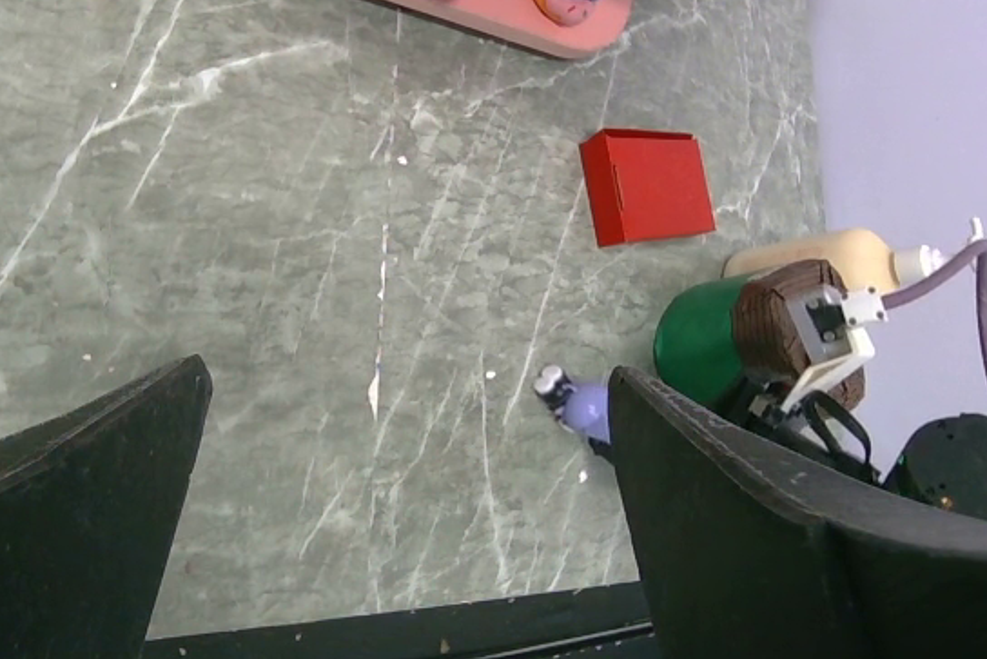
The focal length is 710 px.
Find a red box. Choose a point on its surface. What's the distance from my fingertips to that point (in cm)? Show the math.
Where the fingertips would meet: pixel (404, 378), depth: about 14.9 cm
Red box: pixel (643, 175), depth: about 53.9 cm
Forward = object depth - fingertip depth = 53.9 - 14.9 = 39.0 cm
Right of the fingertips: about 16.6 cm
Down from the fingertips: about -10.7 cm
Distance = sqrt(forward^2 + right^2 + down^2) = sqrt(39.0^2 + 16.6^2 + (-10.7)^2) = 43.7 cm
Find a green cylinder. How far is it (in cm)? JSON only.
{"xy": [695, 356], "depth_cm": 52.3}
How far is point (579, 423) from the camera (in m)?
0.469
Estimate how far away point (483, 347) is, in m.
0.446
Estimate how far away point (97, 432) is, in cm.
10.2
